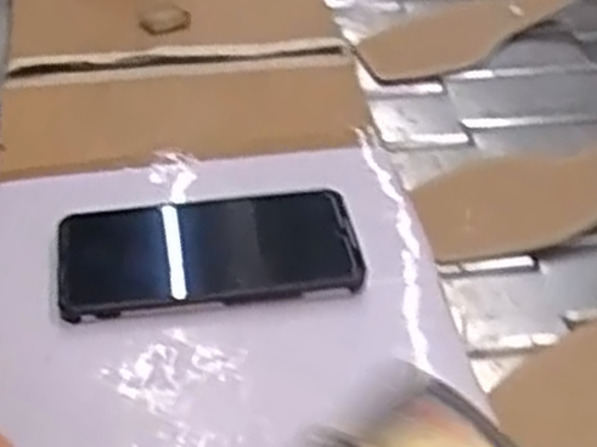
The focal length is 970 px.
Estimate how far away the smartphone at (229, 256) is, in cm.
53.4
